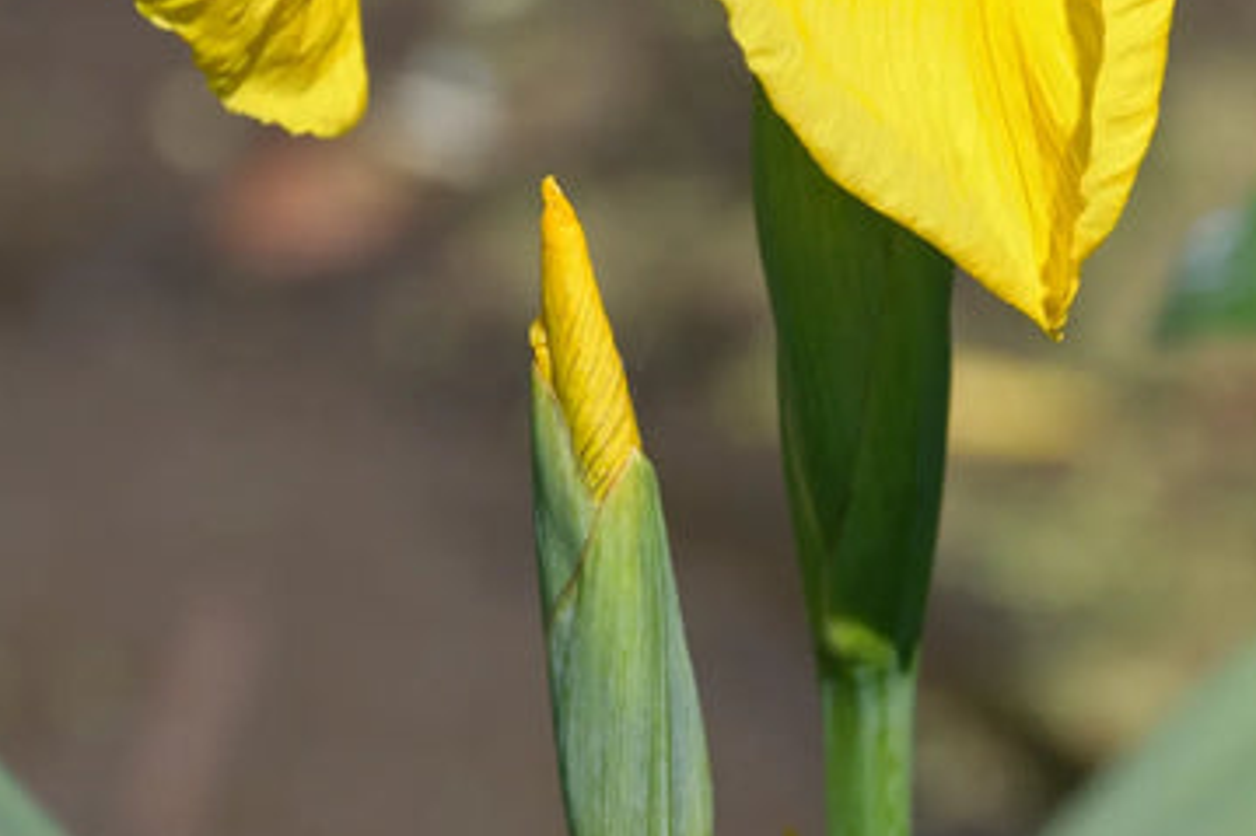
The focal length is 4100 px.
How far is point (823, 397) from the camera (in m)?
0.333
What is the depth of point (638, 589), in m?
0.326
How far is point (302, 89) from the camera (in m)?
0.348
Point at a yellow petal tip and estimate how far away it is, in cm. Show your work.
Location: (582, 351)
Edges: (547, 180), (607, 491)
Apparent size = √((607 − 547)² + (491 − 180)²) = 317 px
Actual size ≈ 2.5 cm
Distance from the camera = focal length × actual size ÷ apparent size = 4100 × 2.5 ÷ 317 = 32.3 cm
